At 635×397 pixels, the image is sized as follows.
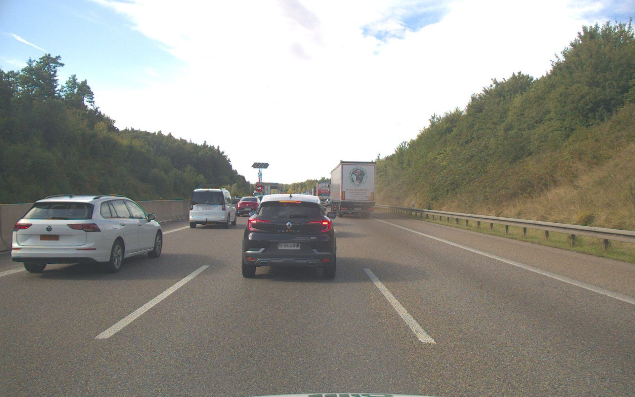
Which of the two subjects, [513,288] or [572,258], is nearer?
[513,288]

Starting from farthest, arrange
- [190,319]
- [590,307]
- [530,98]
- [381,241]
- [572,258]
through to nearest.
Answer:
1. [530,98]
2. [381,241]
3. [572,258]
4. [590,307]
5. [190,319]

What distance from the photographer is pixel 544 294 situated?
8.71m

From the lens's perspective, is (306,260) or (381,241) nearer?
(306,260)

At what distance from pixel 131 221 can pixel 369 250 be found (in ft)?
22.8

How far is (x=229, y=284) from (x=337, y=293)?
2004 mm

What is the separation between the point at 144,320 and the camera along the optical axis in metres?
6.55

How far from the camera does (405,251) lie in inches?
607

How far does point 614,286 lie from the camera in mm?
9568

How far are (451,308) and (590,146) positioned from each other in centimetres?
2835

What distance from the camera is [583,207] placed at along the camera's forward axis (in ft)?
81.3

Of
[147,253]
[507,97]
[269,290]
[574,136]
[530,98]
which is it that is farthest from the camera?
[507,97]

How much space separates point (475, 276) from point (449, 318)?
3.78 m

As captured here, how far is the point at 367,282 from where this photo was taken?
388 inches

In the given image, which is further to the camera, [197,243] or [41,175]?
[41,175]

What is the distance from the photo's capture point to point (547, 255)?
14.8 meters

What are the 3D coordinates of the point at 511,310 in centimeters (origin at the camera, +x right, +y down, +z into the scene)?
(262, 153, 744)

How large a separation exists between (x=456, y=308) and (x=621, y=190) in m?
20.5

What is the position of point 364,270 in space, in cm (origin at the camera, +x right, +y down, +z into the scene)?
(90, 153, 1140)

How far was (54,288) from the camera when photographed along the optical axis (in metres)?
8.76

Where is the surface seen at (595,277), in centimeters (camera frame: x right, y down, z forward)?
(540, 156, 1059)

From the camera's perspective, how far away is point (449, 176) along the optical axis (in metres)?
52.9

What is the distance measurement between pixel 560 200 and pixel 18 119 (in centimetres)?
7076
